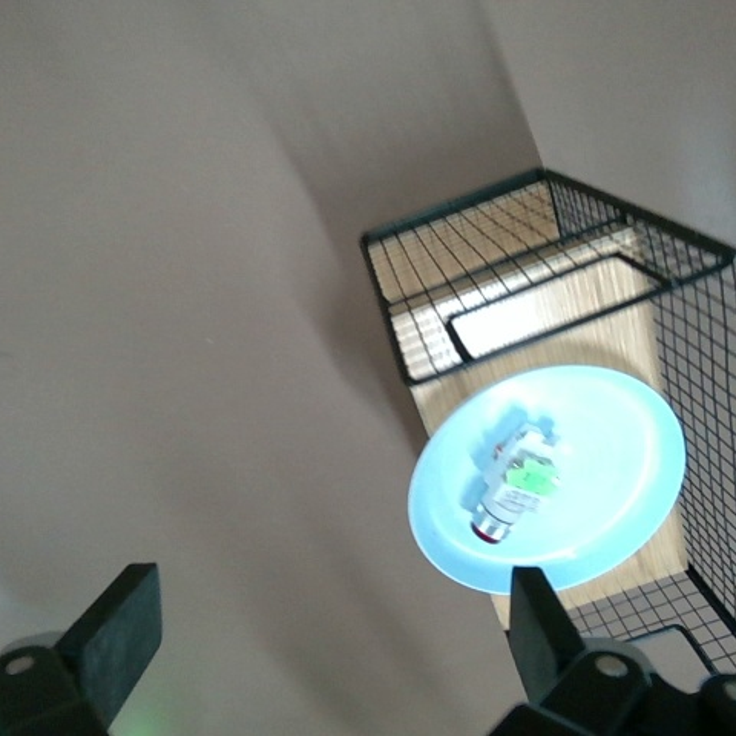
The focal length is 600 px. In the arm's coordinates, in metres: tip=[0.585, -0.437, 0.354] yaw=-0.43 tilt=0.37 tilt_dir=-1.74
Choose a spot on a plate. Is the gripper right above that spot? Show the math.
Plate: pixel (618, 456)
Spot straight below the gripper: (312, 262)
Error right in the image ≈ 0.196 m
Error up in the image ≈ -0.099 m
Image right, in the arm's axes = (cos(yaw), sin(yaw)) = (cos(-0.43), sin(-0.43)) = (0.909, -0.417)
Image up, in the arm's axes = (-sin(yaw), cos(yaw)) = (0.417, 0.909)
Move = error right × image right + error up × image up = 0.196 × (0.909, -0.417) + (-0.099) × (0.417, 0.909) = (0.137, -0.172) m
Goal = tip + move = (0.585, -0.437) + (0.137, -0.172) = (0.722, -0.609) m
Distance to move = √(0.137² + (-0.172)²) = 0.220 m
Lined up (within 0.02 m)? 0.220 ≥ 0.02, so no
